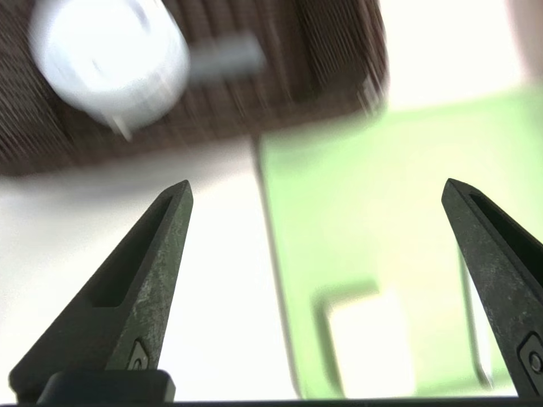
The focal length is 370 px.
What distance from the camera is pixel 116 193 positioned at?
1.102 feet

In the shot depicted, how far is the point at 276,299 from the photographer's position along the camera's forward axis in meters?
0.33

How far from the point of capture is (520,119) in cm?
33.7

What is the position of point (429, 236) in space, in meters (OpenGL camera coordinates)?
(0.147, -0.031, -0.332)

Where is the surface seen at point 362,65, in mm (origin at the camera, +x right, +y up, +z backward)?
(63, 94, -245)

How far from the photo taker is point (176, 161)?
1.107 ft

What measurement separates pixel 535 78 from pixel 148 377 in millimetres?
420

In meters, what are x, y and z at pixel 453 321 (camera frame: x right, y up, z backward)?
(0.168, -0.109, -0.328)

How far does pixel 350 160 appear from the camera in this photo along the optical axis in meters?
0.34

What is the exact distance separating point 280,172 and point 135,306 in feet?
0.88

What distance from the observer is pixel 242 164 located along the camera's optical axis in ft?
1.11

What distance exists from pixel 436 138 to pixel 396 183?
0.189 ft

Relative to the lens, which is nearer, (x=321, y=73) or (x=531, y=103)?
(x=321, y=73)

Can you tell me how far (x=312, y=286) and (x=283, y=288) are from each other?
0.03 meters

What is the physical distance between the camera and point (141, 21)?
0.29 m

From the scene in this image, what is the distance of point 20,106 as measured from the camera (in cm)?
29.4

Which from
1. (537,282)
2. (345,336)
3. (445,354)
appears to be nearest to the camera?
(537,282)

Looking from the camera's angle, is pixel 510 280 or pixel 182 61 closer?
pixel 510 280

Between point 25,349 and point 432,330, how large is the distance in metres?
0.36

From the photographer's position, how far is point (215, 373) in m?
0.33

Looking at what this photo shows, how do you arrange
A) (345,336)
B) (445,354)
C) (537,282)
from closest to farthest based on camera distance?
1. (537,282)
2. (345,336)
3. (445,354)

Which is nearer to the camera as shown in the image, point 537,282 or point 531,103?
point 537,282

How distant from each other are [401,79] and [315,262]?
190 mm
